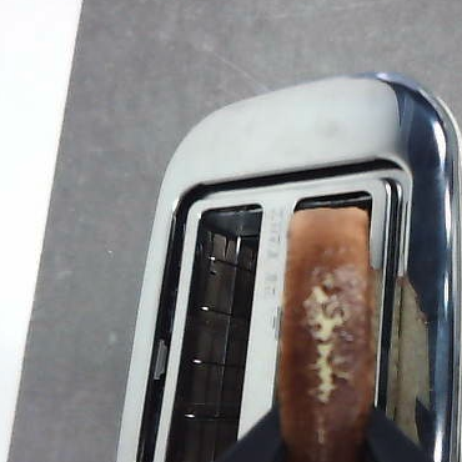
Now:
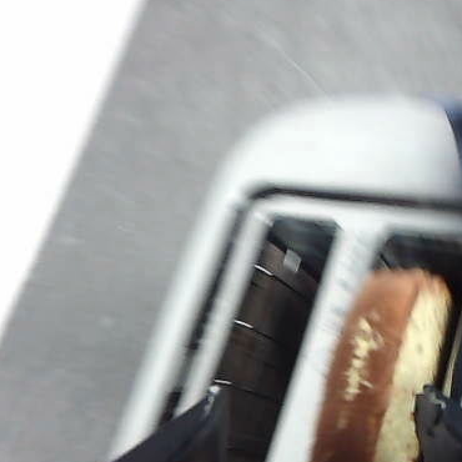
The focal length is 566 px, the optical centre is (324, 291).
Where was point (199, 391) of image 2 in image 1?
[176, 375]
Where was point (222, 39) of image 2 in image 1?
[159, 54]
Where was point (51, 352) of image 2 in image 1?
[72, 378]
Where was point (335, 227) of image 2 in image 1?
[259, 208]
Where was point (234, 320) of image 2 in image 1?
[196, 307]
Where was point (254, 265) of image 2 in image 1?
[204, 256]
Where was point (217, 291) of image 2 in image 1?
[178, 287]
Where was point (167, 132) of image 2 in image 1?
[129, 154]
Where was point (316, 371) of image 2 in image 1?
[265, 333]
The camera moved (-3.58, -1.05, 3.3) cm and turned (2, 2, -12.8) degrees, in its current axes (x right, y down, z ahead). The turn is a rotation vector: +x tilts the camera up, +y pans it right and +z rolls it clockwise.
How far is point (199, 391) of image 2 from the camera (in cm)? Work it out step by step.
Same point in image 1: (176, 375)
Lens distortion: small
Corrected for the turn = (176, 375) rotated by (-2, -2, 12.8) degrees = (137, 358)
Parallax in x = 137 − 199 = -62 px
Pixels from centre = 137 − 324 = -187 px
Depth = (focal length × move right − pixels from centre × move ahead) ÷ parallax = (566 × (-3.58) − (-187) × 3.3) ÷ (-62) = (-2026.28 − (-617.1)) ÷ (-62) = -1409.18 ÷ (-62) = 22.7 cm
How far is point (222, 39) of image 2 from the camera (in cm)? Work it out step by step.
Same point in image 1: (159, 54)
Lens distortion: small
Corrected for the turn = (159, 54) rotated by (-2, -2, 12.8) degrees = (195, 42)
Parallax in x = 195 − 222 = -27 px
Pixels from centre = 195 − 324 = -129 px
Depth = (focal length × move right − pixels from centre × move ahead) ÷ parallax = (566 × (-3.58) − (-129) × 3.3) ÷ (-27) = (-2026.28 − (-425.7)) ÷ (-27) = -1600.58 ÷ (-27) = 59.3 cm
